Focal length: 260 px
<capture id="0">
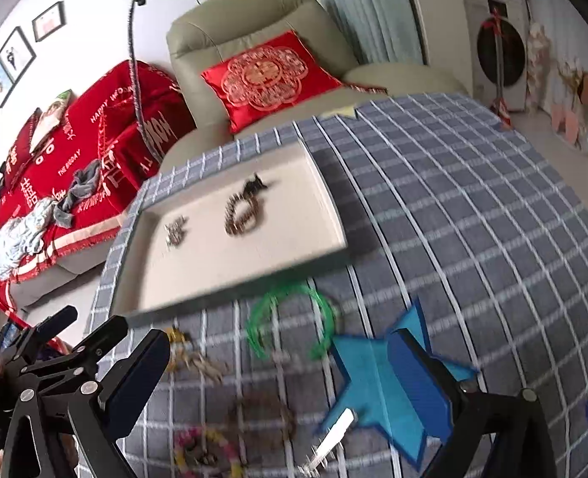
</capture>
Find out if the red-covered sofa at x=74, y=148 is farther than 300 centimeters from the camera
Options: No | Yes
No
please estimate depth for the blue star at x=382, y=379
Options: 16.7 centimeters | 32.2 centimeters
16.7 centimeters
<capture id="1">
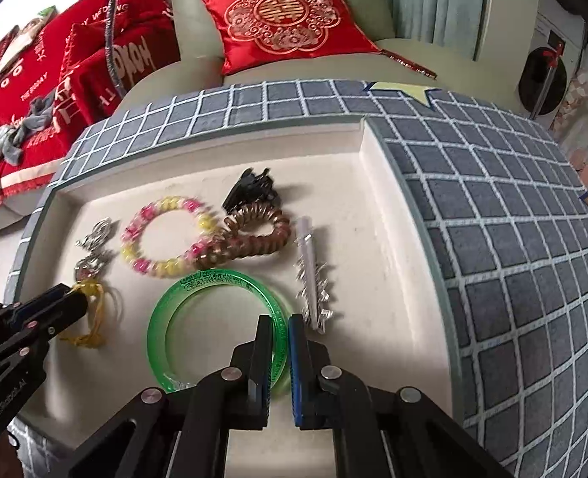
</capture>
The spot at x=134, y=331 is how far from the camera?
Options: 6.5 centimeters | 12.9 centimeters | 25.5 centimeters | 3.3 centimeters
12.9 centimeters
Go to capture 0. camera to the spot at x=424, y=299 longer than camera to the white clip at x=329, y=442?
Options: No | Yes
Yes
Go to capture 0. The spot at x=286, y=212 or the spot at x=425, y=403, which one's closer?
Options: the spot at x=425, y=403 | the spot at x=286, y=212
the spot at x=425, y=403
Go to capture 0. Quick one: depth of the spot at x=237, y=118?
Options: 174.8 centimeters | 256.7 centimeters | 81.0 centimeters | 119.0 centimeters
81.0 centimeters
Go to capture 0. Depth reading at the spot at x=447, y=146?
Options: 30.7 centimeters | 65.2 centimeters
30.7 centimeters
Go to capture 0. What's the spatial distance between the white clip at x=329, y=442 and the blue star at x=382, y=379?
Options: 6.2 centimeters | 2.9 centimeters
6.2 centimeters
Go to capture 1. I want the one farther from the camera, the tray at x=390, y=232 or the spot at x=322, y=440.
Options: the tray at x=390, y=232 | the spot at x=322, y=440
the tray at x=390, y=232
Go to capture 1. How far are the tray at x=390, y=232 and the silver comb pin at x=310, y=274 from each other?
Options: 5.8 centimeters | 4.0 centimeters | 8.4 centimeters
5.8 centimeters
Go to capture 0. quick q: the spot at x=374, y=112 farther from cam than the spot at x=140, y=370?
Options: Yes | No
Yes
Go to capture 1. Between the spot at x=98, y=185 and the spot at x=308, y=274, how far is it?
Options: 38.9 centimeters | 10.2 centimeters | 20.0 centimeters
20.0 centimeters
